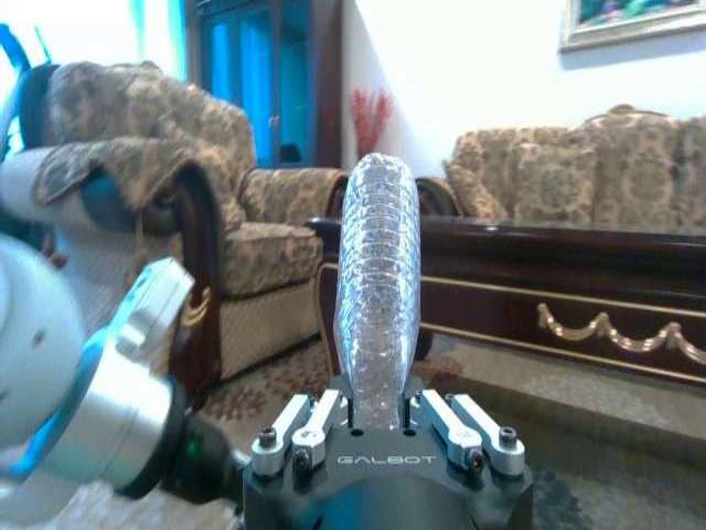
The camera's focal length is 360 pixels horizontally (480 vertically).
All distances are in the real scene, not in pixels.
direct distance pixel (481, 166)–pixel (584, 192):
2.0 feet
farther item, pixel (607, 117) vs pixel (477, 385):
pixel (607, 117)
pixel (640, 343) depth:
2.2 feet
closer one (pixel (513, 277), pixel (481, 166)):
pixel (513, 277)
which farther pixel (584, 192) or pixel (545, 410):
pixel (584, 192)
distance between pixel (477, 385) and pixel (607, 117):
5.4 feet
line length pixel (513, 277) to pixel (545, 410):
2.2 feet
